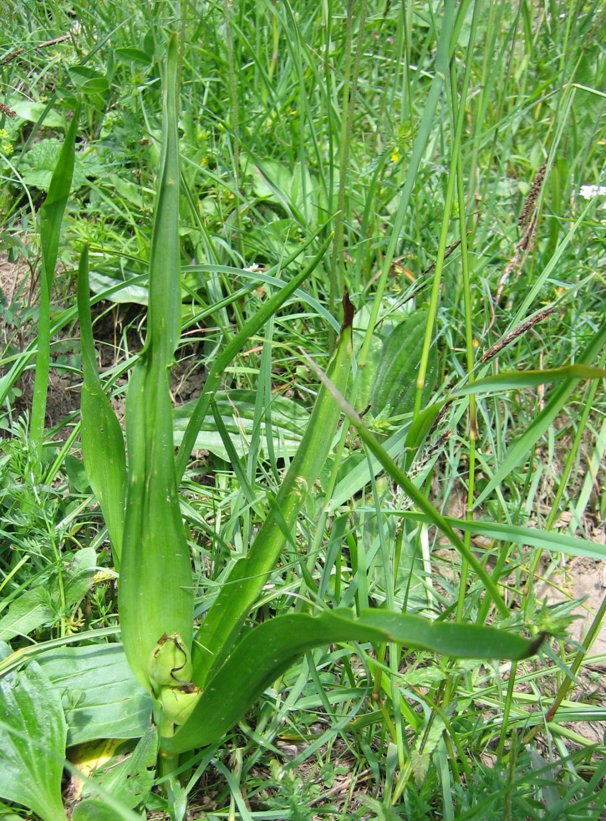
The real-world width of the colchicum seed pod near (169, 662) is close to 1.6 cm.
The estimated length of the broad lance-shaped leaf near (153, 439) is 23.7 cm.
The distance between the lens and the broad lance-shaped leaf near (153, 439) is 34.8 cm.
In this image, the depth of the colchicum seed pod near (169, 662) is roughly 35.3 cm.
